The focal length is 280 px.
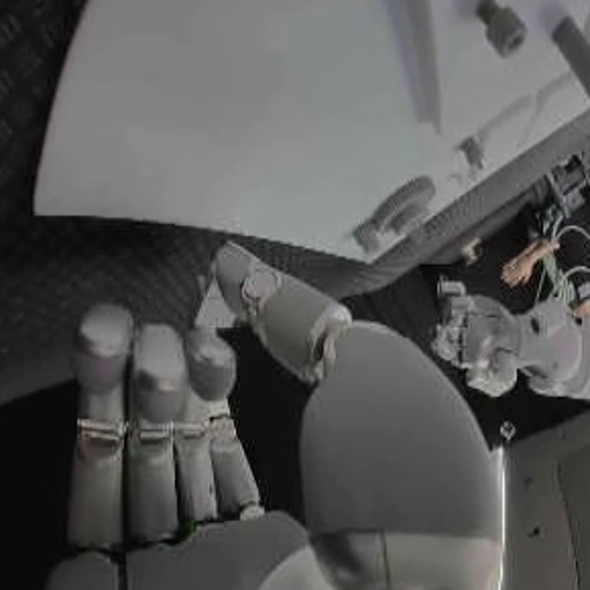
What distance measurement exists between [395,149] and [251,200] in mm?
93

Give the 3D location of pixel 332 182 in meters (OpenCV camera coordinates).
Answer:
(0.023, -0.054, 0.159)

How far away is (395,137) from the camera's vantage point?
0.481 ft

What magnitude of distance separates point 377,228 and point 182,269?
0.168 meters

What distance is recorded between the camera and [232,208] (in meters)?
0.133

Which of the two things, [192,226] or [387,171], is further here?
[387,171]

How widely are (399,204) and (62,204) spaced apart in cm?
21.7

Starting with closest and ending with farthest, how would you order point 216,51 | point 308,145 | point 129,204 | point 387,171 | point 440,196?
point 216,51 < point 129,204 < point 308,145 < point 387,171 < point 440,196

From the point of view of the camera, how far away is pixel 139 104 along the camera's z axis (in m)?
0.065

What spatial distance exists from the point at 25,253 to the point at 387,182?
0.213m

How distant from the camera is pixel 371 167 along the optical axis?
165mm

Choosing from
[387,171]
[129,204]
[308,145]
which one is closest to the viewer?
[129,204]

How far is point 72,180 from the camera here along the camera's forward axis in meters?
0.068

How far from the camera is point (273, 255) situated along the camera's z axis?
0.215m

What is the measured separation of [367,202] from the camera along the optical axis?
20.8cm

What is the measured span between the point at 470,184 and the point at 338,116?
0.275m

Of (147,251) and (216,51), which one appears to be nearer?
(216,51)

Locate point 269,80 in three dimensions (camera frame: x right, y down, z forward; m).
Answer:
(-0.007, -0.058, 0.083)

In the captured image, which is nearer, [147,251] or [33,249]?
[33,249]

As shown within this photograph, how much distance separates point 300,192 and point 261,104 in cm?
6.3

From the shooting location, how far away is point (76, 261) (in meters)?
0.098

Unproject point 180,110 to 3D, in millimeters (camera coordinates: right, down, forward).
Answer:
(-34, -47, 75)

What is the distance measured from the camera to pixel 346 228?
0.237 meters
